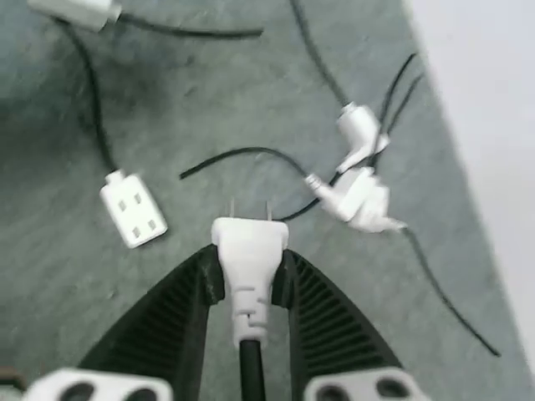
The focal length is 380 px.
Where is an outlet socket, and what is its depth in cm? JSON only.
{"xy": [133, 210], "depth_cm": 28.7}
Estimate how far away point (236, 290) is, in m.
0.122
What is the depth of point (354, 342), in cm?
9.0
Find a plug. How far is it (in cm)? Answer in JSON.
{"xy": [250, 250], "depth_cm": 12.9}
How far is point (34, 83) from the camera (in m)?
0.282
